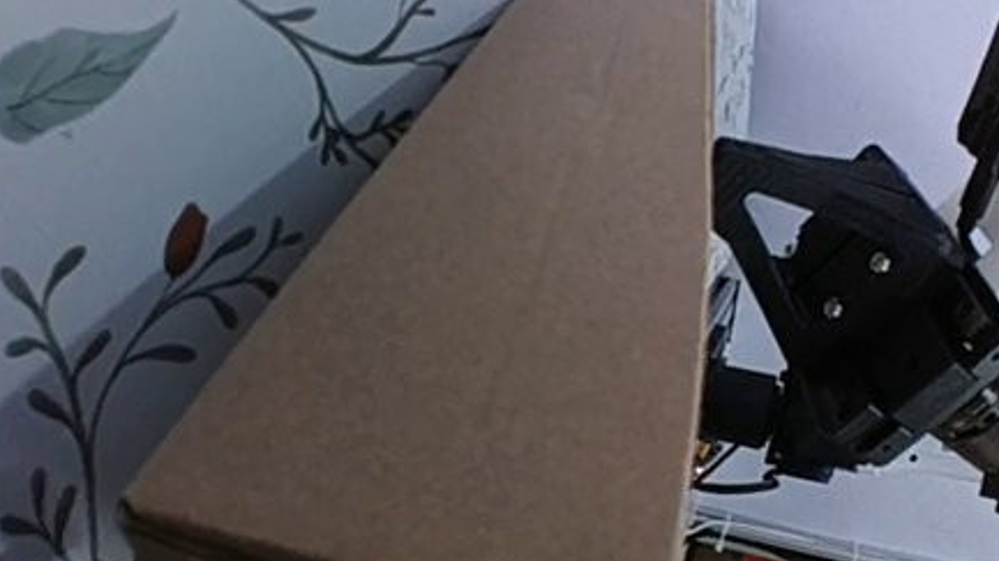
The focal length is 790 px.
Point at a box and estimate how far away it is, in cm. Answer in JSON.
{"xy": [404, 522], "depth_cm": 7.1}
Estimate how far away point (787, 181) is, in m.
0.210
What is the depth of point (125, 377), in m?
0.110
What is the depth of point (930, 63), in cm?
63.0
